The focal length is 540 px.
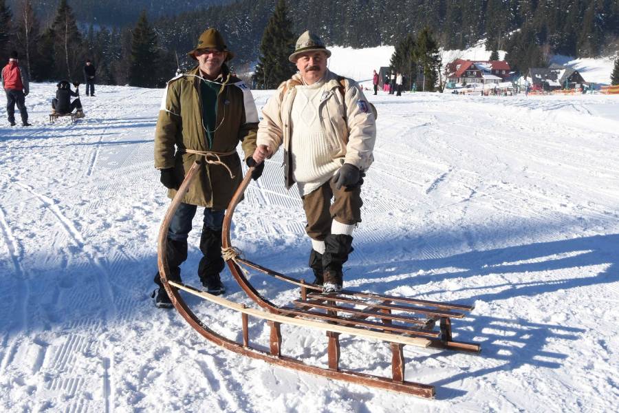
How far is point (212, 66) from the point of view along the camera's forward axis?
359 cm

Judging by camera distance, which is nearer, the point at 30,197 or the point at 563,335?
the point at 563,335

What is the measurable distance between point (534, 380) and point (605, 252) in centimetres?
257

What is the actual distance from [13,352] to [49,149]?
791cm

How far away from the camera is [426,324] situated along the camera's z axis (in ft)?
9.63

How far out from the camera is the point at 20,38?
46.2m

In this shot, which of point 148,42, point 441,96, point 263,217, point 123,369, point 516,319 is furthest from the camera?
point 148,42

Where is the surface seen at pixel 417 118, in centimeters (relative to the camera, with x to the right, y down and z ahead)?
(294, -240, 1456)

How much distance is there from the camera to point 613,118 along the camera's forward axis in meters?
13.6

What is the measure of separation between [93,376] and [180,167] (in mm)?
1513

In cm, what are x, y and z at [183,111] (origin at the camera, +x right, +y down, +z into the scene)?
(-86, -65, 363)

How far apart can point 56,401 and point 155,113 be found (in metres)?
14.4

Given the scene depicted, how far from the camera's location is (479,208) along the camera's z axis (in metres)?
6.32

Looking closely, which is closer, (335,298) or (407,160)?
(335,298)

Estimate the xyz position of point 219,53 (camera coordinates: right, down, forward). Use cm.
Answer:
(-60, -102, 357)

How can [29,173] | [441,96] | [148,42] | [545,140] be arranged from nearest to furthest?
[29,173], [545,140], [441,96], [148,42]

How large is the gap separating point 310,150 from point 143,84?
5373 cm

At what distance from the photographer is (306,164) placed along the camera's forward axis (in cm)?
354

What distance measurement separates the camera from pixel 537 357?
9.94 ft

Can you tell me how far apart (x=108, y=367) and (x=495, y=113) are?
14.3 meters

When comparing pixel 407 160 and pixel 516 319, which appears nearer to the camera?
pixel 516 319

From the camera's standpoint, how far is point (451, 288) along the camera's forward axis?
4.11m

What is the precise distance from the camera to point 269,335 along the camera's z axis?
3.36 metres
